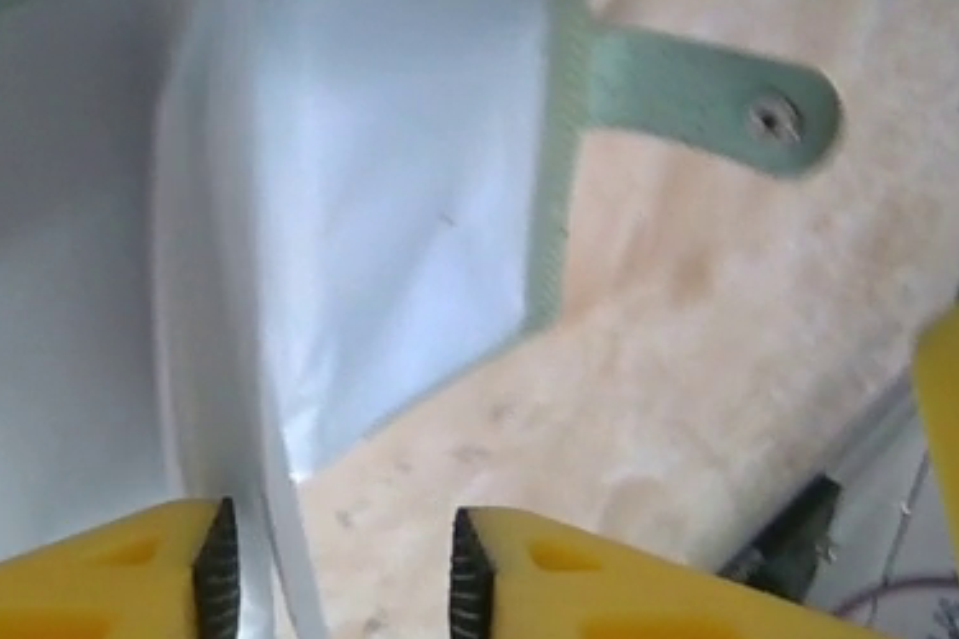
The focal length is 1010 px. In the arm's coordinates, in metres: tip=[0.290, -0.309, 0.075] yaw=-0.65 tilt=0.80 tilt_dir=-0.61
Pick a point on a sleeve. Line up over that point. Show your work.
Sleeve: pixel (246, 328)
Where the gripper would land: (57, 341)
Gap right in the picture: about 0.028 m
Gap up in the picture: about -0.009 m
Picture right, in the arm's axes = (cos(yaw), sin(yaw)) = (cos(-0.65), sin(-0.65)) = (0.796, -0.605)
Picture up, in the arm's axes = (-sin(yaw), cos(yaw)) = (0.605, 0.796)
Move = gap right * picture right + gap up * picture up = 0.028 * (0.796, -0.605) + (-0.009) * (0.605, 0.796) = (0.017, -0.024) m
Goal = tip + move = (0.290, -0.309) + (0.017, -0.024) = (0.307, -0.333) m
Length of the move = sqrt(0.017^2 + (-0.024)^2) = 0.029 m
Lined up to begin with (within 0.02 m)? 0.029 >= 0.02, so no
